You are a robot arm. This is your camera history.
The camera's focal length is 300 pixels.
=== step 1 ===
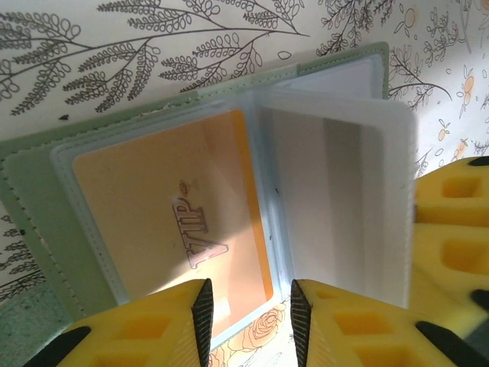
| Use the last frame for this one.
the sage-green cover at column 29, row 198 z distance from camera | 79 mm |
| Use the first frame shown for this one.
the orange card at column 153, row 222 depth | 101 mm |
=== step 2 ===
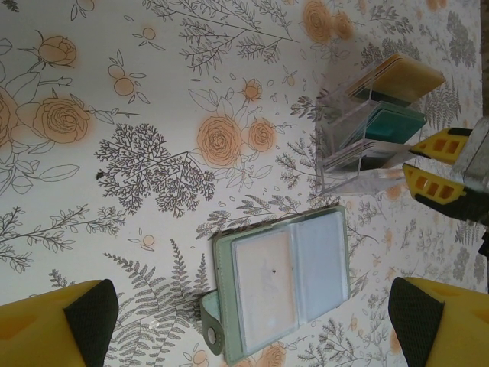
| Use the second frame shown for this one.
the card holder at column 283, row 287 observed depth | 262 mm |
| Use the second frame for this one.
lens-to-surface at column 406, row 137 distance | 310 mm |
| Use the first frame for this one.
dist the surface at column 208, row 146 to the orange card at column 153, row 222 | 32 mm |
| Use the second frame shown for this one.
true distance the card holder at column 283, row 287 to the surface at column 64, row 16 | 251 mm |
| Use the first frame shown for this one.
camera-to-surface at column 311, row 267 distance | 125 mm |
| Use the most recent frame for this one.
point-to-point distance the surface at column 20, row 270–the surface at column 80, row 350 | 116 mm |
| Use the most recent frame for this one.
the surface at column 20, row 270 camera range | 160 mm |
